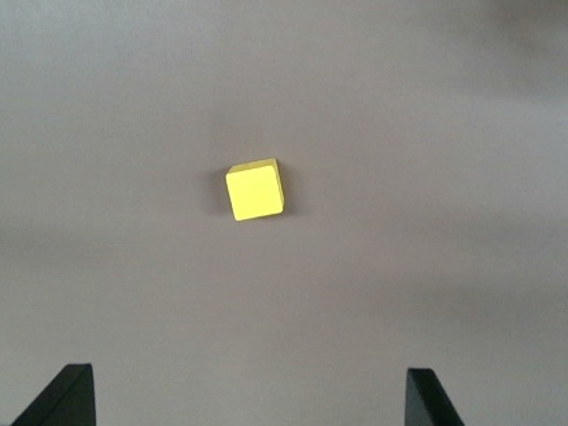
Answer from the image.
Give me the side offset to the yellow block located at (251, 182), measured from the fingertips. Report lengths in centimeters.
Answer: Left: 2.4 centimeters.
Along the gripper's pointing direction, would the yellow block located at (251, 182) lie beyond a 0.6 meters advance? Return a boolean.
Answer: False
